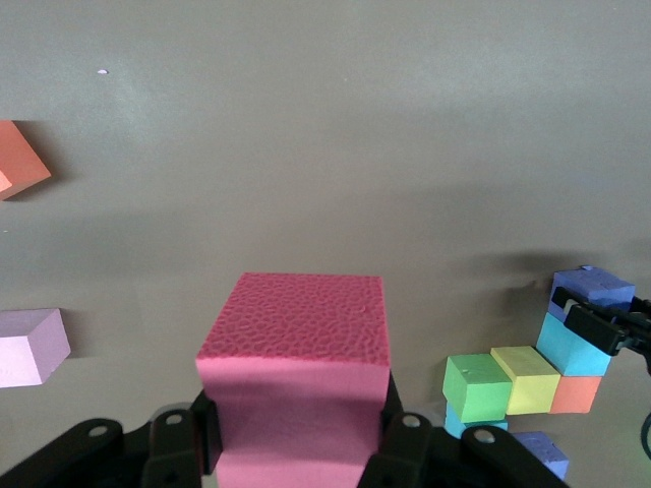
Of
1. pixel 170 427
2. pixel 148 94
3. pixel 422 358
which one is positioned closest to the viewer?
pixel 170 427

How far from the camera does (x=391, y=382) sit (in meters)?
0.14

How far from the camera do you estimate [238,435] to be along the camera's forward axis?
0.13 m

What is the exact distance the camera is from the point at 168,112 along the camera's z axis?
1.287 feet

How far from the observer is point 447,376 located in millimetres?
538

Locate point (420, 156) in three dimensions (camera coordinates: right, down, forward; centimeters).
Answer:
(10.2, -10.3, 43.9)

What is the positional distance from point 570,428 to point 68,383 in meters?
0.72

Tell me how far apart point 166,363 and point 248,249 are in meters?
0.18

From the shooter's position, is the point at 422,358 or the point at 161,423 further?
the point at 422,358

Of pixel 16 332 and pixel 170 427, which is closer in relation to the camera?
pixel 170 427

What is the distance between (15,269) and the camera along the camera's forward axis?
0.42 m

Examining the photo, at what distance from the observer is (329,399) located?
0.12 meters

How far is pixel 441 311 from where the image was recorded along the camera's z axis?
0.51 metres

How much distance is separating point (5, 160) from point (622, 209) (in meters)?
0.68

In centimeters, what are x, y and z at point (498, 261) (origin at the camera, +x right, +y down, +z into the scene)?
(21.5, 1.7, 49.6)

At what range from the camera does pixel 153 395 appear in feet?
1.63

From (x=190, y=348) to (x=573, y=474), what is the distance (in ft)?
2.11
